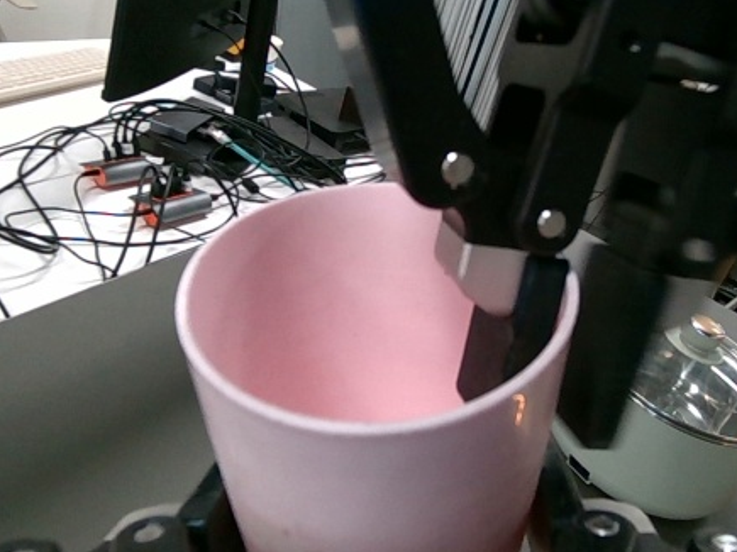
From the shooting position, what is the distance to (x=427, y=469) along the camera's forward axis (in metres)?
0.090

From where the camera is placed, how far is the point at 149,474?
59.3 centimetres

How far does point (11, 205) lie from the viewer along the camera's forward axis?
86.2 centimetres

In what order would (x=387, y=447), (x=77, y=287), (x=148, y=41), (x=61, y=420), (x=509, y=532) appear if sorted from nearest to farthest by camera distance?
(x=387, y=447) → (x=509, y=532) → (x=61, y=420) → (x=77, y=287) → (x=148, y=41)

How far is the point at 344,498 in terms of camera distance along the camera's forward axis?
95 millimetres

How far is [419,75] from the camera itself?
9.7cm

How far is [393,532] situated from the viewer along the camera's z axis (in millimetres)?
98

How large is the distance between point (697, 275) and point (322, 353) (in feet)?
0.274

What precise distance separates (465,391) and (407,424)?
0.060m

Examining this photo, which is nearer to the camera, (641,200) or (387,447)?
(387,447)

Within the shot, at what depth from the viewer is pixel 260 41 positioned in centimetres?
103.1

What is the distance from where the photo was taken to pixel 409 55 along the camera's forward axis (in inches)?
3.78

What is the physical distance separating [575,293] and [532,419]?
27 millimetres

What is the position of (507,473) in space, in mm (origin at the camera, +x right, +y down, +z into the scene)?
(21, 30, 100)

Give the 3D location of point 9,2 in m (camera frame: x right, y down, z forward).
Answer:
(-0.965, -0.741, 1.833)

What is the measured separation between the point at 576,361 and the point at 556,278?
3.6 centimetres

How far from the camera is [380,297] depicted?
0.152m

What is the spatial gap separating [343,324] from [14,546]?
0.073 metres

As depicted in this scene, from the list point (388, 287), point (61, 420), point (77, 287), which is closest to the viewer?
point (388, 287)

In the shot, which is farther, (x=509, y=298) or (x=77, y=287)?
(x=77, y=287)

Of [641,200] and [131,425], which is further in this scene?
[131,425]

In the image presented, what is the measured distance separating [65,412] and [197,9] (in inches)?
23.73

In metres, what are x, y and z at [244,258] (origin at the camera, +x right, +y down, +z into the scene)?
(-0.024, -0.004, 0.133)
